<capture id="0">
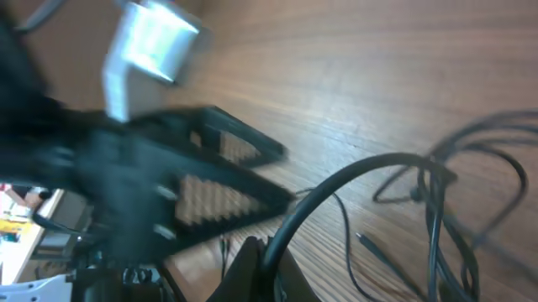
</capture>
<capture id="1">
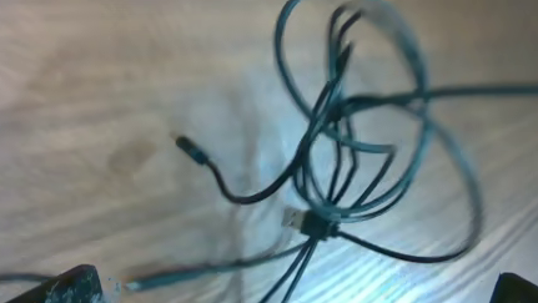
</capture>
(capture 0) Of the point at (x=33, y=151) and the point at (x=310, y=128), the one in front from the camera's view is the point at (x=33, y=151).
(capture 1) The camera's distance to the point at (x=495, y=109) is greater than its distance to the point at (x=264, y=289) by 0.199 metres.
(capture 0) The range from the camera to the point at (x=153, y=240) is 0.130 metres.
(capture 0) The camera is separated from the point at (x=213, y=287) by 0.420 metres.
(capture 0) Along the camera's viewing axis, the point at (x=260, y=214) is 0.136 metres out.
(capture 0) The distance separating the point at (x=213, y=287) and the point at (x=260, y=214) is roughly 0.346 metres.
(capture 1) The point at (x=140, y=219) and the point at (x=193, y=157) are 0.048 metres apart.
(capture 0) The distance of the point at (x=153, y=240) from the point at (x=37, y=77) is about 0.118 metres.
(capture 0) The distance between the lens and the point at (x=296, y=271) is 0.068 metres.
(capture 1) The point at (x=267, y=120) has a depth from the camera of 0.293 metres.
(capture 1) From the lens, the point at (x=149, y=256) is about 0.240 metres away.
